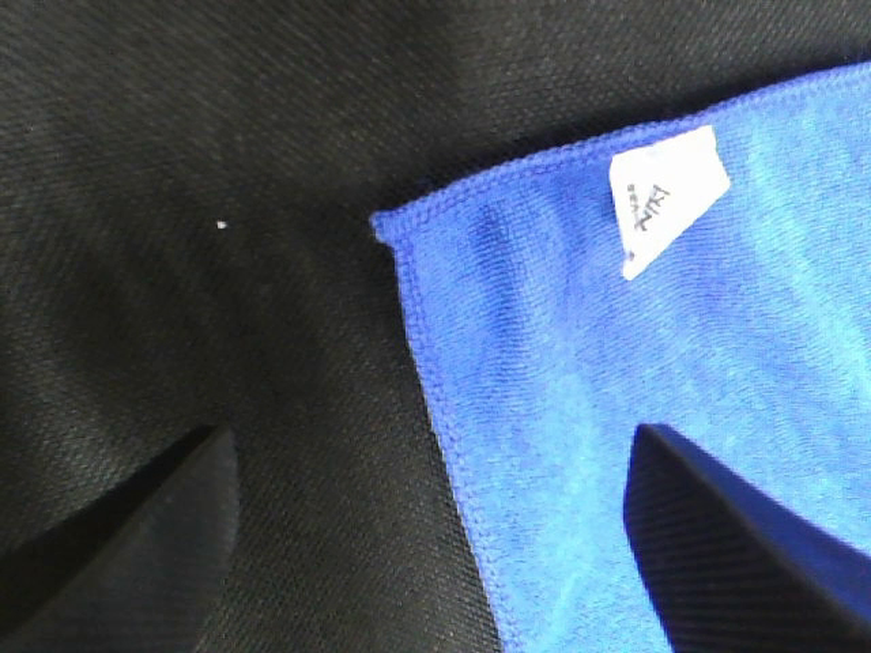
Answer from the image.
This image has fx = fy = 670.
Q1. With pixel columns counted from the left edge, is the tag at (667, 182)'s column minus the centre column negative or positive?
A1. Positive.

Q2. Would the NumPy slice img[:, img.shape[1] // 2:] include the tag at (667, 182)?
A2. Yes.

